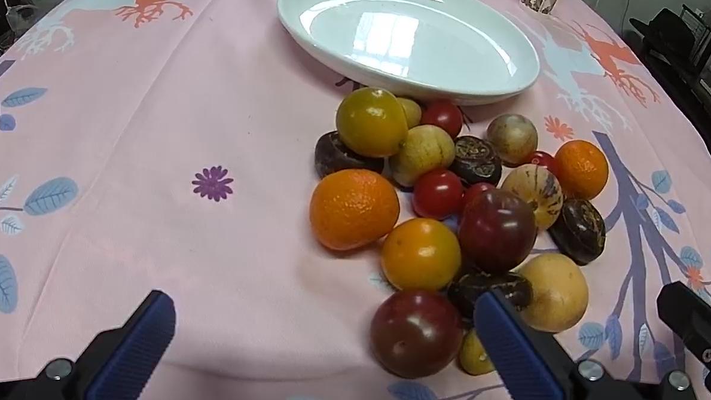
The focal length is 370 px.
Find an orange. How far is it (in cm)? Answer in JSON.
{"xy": [354, 205], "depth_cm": 16.9}
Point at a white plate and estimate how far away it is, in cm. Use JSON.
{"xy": [408, 35], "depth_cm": 33.9}
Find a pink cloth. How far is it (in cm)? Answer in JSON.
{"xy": [136, 149], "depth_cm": 22.2}
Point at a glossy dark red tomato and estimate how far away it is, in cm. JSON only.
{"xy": [441, 113], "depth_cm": 23.7}
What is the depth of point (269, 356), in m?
0.153
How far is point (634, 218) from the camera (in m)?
0.226
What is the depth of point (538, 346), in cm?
7.3
